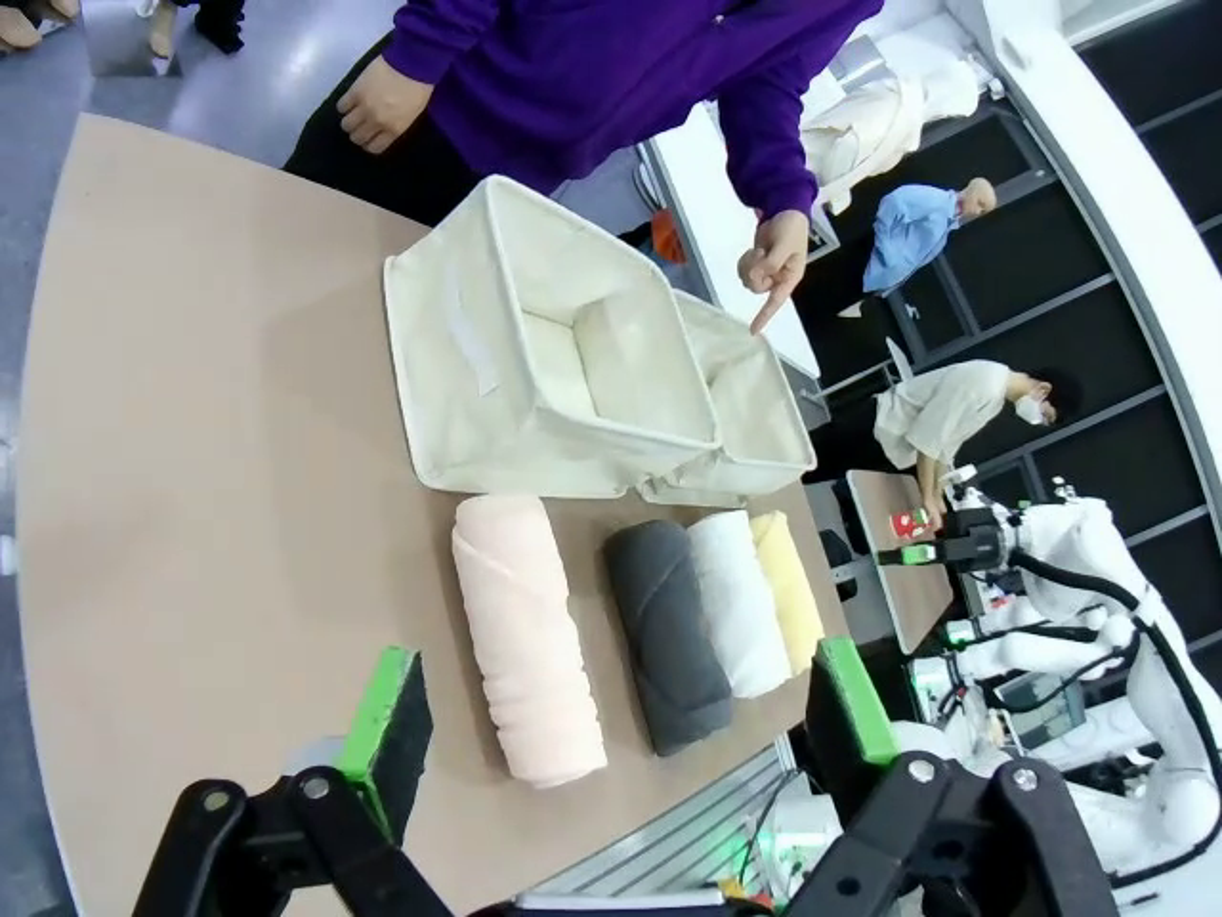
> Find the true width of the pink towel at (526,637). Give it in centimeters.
roughly 7.6 centimeters
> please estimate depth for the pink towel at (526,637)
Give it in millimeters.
Close to 476 millimeters.
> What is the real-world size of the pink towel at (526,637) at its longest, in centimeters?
around 21.4 centimeters
